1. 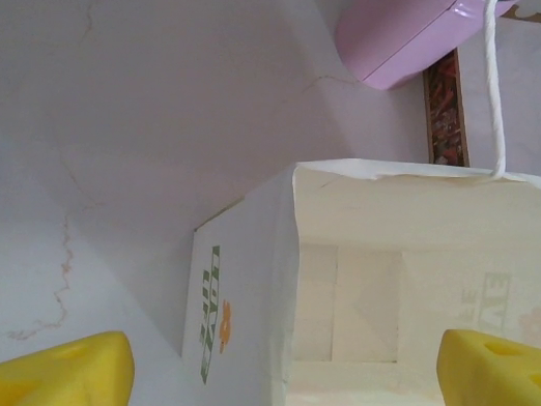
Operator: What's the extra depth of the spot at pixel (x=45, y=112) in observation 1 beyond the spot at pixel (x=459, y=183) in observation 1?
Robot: roughly 204mm
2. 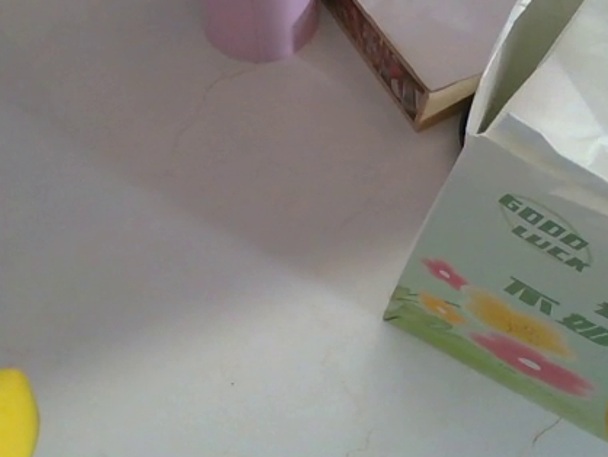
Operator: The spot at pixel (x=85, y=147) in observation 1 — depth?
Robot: roughly 341mm
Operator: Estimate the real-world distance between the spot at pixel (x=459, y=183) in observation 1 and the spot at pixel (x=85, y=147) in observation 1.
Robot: roughly 304mm
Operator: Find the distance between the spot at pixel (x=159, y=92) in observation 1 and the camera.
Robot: roughly 367mm
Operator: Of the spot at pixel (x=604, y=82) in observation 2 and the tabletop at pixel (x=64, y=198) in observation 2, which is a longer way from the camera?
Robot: the tabletop at pixel (x=64, y=198) in observation 2
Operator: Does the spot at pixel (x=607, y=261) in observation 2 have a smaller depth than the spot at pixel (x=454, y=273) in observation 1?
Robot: yes
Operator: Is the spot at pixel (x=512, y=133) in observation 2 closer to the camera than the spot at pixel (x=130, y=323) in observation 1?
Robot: yes
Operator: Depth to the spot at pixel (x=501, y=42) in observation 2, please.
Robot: roughly 171mm
